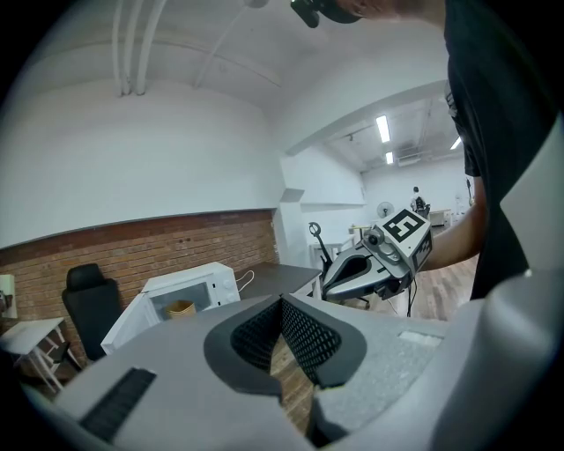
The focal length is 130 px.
Q1. closer to camera: the microwave @ 190,291 or the surface at 311,183?
A1. The microwave @ 190,291

Q2. Order the surface at 238,200 and the surface at 190,167 by distance to the camera: which is closest?
A2. The surface at 190,167

Q3. Could you estimate how far the surface at 389,190 is from the camera?
A3. 489.3 centimetres

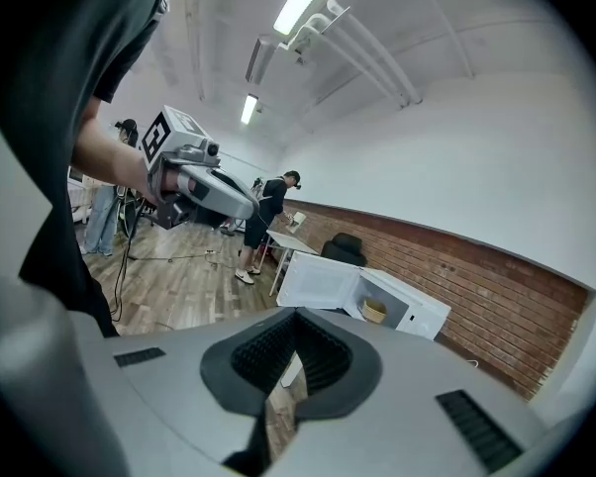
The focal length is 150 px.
Q4. closer to camera: the microwave @ 364,294 or the surface at 174,265?
A4. The microwave @ 364,294

Q5. Order the surface at 340,162 and the surface at 261,149 by distance to the camera: which is closest?
A5. The surface at 340,162

Q6. Could you estimate how far the surface at 341,115 is from the camera?
A6. 210.1 centimetres

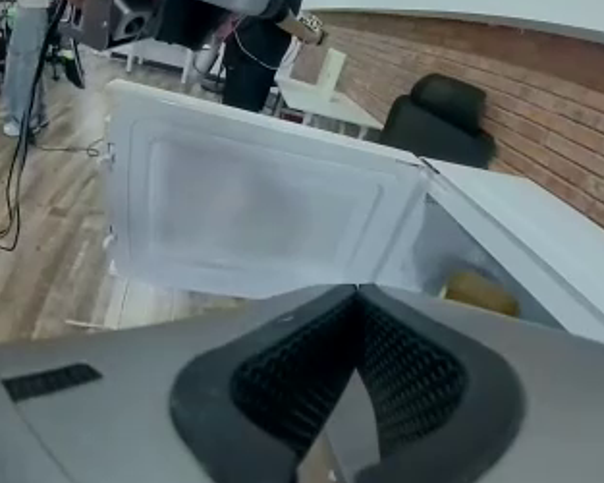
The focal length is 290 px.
Q7. closer to camera: the open door @ 251,211 or the yellow container @ 483,294?
A7. The open door

Q8. Order the surface at 535,167 and the surface at 566,228 by distance to the camera: which is closest?
A8. The surface at 566,228

Q9. Could you estimate how far the surface at 491,288 is from the camera?
A9. 41.5 centimetres

